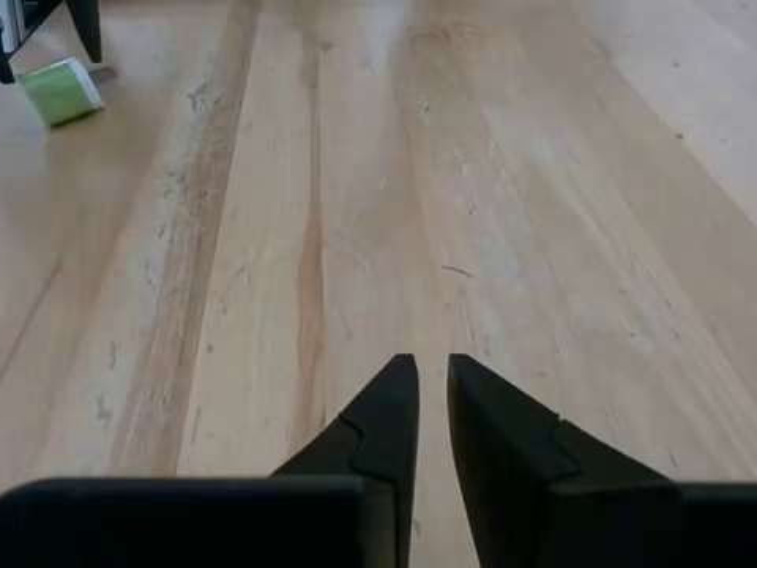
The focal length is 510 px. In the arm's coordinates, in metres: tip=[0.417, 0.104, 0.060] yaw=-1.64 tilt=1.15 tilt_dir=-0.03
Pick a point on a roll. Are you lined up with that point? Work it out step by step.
Roll: pixel (65, 89)
Spot straight below the gripper: (435, 494)
Offset right in the picture ≈ -0.199 m
Offset up in the picture ≈ 0.231 m
Picture right, in the arm's axes = (cos(yaw), sin(yaw)) = (cos(-1.64), sin(-1.64)) = (-0.069, -0.998)
Picture up, in the arm's axes = (-sin(yaw), cos(yaw)) = (0.998, -0.069)
Move = offset right × picture right + offset up × picture up = -0.199 × (-0.069, -0.998) + 0.231 × (0.998, -0.069) = (0.244, 0.183) m
Target = tip + move = (0.417, 0.104) + (0.244, 0.183) = (0.661, 0.287) m
Distance to move = √(0.244² + 0.183²) = 0.305 m
Lined up (within 0.02 m)? 0.305 ≥ 0.02, so no
